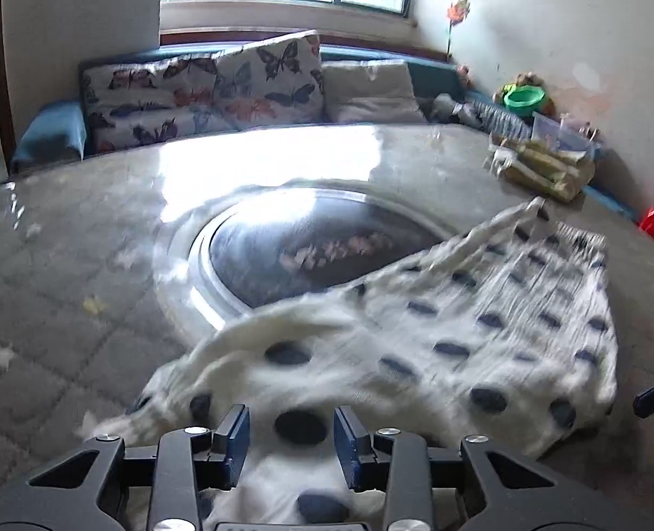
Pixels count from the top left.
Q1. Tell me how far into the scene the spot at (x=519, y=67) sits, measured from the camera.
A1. about 85.0 in

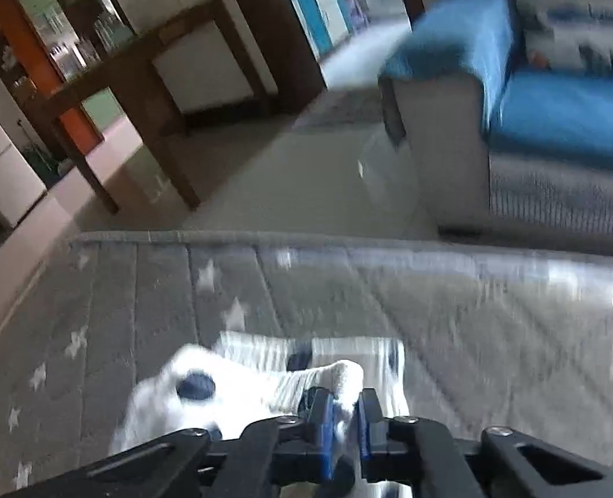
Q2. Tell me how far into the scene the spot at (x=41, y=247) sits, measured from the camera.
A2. about 105.1 in

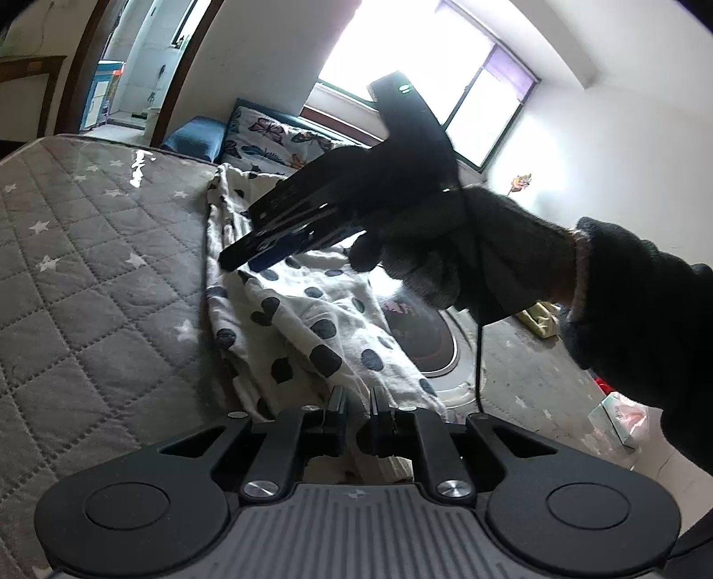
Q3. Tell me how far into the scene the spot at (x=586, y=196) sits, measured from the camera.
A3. about 79.8 in

